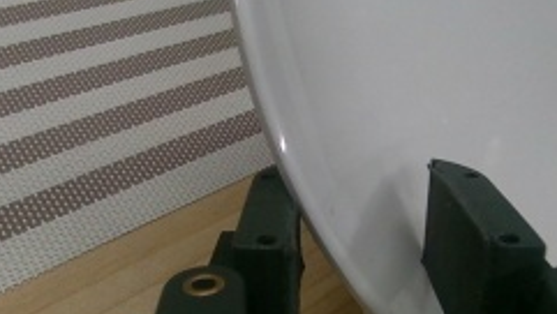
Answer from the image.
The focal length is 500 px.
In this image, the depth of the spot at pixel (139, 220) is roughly one hundred fifty-three millimetres.
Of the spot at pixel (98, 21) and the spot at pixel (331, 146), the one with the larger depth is the spot at pixel (98, 21).
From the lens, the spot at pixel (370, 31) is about one hundred four millimetres away.
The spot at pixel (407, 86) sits one hundred ten millimetres from the camera.
